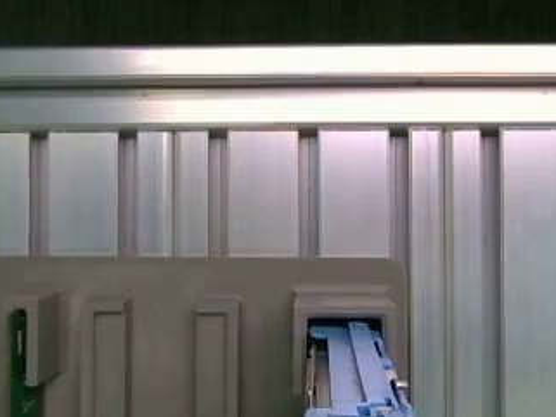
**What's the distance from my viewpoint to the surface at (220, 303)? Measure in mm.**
About 285 millimetres.

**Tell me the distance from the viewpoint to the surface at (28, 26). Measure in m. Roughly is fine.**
The surface at (28, 26) sits about 1.11 metres away.

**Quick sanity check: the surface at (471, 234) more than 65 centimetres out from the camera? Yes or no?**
no

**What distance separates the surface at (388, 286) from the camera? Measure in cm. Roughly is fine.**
Around 29 centimetres.

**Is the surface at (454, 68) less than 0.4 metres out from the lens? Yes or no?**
yes

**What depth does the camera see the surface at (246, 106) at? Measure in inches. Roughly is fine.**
I'd estimate 12 inches.

